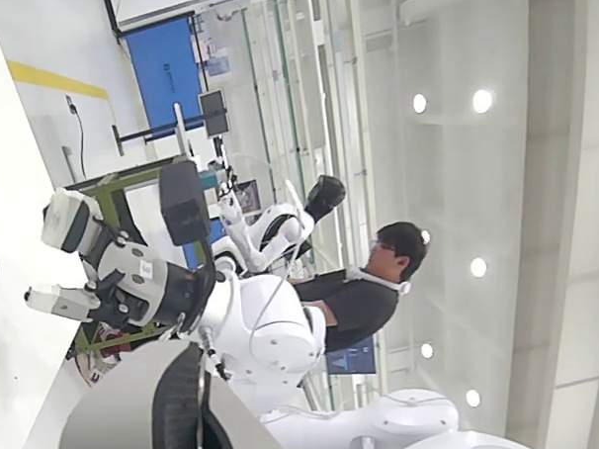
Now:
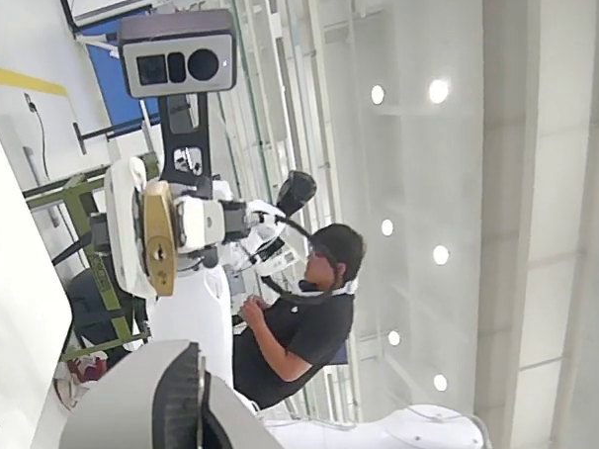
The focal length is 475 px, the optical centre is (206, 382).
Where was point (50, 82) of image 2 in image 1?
[92, 85]
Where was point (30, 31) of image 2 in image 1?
[78, 36]
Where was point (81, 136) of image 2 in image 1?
[119, 138]
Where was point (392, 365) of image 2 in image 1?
[424, 378]
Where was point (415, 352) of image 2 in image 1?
[448, 366]
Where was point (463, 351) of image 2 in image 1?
[497, 366]
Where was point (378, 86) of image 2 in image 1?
[420, 95]
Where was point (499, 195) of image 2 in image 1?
[540, 207]
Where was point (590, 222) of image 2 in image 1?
out of view
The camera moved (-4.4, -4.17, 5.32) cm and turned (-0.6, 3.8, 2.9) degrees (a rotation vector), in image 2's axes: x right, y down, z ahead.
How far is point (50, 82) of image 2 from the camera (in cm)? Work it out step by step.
Same point in image 1: (92, 85)
Lens distortion: too large to triangulate
Estimated depth ~ 373.4 cm
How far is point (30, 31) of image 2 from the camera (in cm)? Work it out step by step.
Same point in image 1: (78, 36)
Lens distortion: too large to triangulate
Estimated depth ~ 354.0 cm
